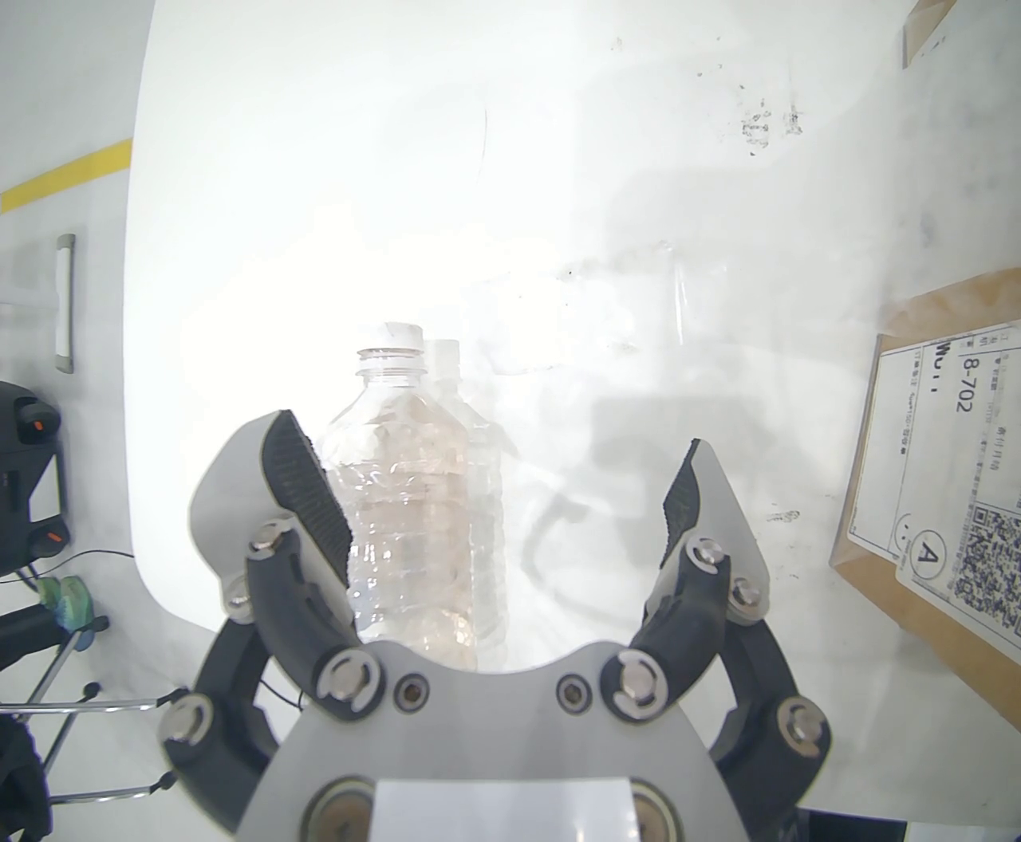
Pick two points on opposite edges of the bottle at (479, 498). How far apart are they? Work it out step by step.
True size ≈ 16.3 cm
Opposite edges: (451, 340), (505, 637)
Size in pixels = √((505 - 451)² + (637 - 340)²) = 302 px
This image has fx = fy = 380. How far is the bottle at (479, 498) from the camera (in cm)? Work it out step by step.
Depth = focal length · true size / size in pixels = 380 · 16.3 / 302 = 20.5 cm
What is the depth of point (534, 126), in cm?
17.5
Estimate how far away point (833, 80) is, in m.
0.139
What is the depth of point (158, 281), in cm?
25.4
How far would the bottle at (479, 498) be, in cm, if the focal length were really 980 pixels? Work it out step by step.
Depth = focal length · true size / size in pixels = 980 · 16.3 / 302 = 52.9 cm
